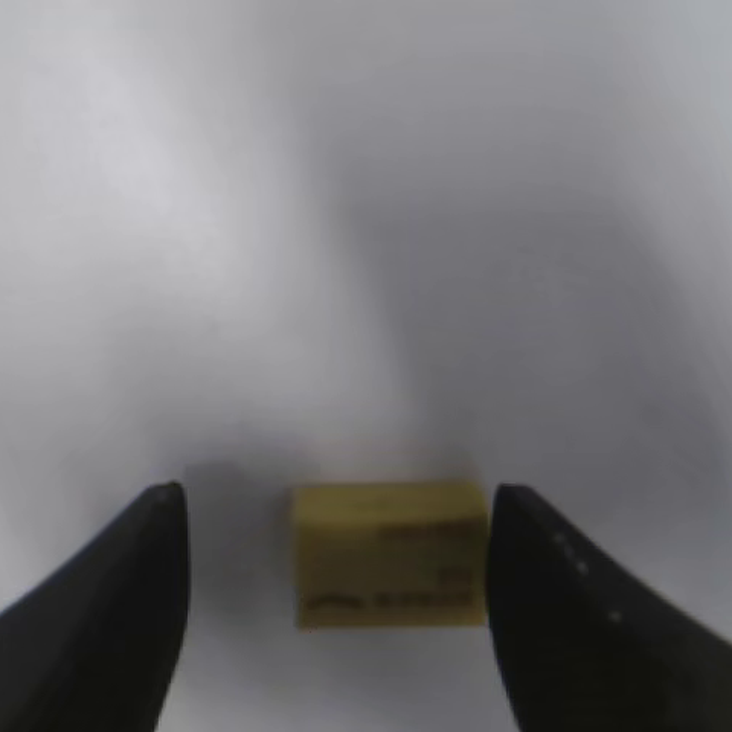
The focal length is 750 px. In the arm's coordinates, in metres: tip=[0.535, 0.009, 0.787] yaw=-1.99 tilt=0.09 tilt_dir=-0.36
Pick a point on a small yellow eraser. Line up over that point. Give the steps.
Small yellow eraser: pixel (385, 554)
Spot straight below the gripper: (337, 546)
Gap right in the image ≈ 0.008 m
Gap up in the image ≈ -0.001 m
Image right, in the arm's axes = (cos(yaw), sin(yaw)) = (cos(-1.99), sin(-1.99)) = (-0.407, -0.913)
Image up, in the arm's axes = (-sin(yaw), cos(yaw)) = (0.913, -0.407)
Move = gap right · image right + gap up · image up = 0.008 · (-0.407, -0.913) + (-0.001) · (0.913, -0.407) = (-0.004, -0.007) m
New position = tip + move = (0.535, 0.009) + (-0.004, -0.007) = (0.531, 0.002) m
Length of the move = √((-0.004)² + (-0.007)²) = 0.008 m
Lined up already (within 0.02 m)? 0.008 < 0.02, so yes
